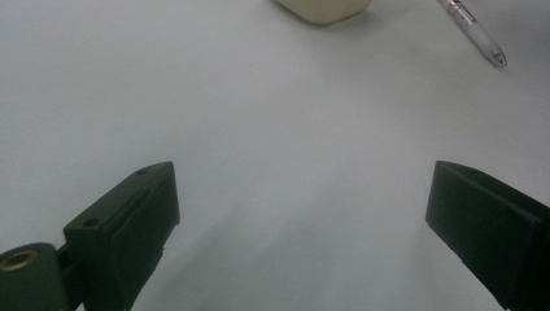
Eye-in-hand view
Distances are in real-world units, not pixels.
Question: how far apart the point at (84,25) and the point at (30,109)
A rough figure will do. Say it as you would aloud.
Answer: nine centimetres

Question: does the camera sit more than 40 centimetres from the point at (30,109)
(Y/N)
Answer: N

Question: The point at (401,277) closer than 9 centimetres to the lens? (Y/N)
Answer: N

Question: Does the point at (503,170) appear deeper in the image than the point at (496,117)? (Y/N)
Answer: N

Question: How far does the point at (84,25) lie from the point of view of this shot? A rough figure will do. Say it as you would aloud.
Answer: twenty-one centimetres

